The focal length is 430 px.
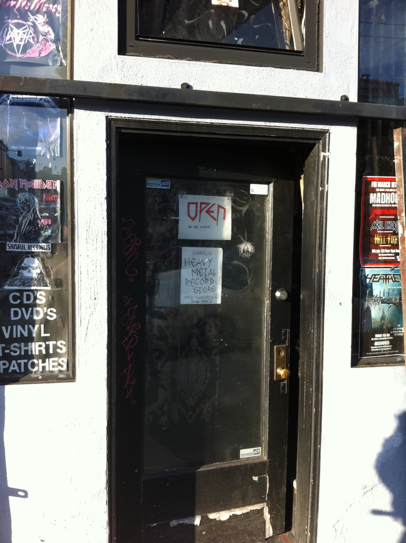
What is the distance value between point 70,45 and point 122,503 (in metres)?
2.55

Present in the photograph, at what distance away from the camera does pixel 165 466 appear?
265 centimetres

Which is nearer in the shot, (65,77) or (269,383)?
(65,77)

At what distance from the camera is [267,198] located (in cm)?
274

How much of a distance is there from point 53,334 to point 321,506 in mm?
1921

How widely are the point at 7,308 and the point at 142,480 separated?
1.28 metres

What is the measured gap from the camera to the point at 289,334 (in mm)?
2797

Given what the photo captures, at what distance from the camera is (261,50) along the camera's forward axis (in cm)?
246

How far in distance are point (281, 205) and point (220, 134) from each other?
0.63m

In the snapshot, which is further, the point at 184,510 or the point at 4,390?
the point at 184,510

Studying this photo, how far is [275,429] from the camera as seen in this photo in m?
2.80

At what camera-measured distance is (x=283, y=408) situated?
281cm

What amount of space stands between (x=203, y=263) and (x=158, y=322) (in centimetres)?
45

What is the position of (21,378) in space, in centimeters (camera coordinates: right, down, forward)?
(-97, 57, 229)

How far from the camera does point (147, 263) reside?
2.55 meters

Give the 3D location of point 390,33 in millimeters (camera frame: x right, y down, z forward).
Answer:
(1167, -1487, 2684)

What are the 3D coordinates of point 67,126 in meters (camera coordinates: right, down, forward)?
(-0.71, -0.76, 2.24)

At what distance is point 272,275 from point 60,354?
1.35 m

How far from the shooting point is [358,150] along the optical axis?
262 cm

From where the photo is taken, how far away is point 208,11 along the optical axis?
8.21 feet
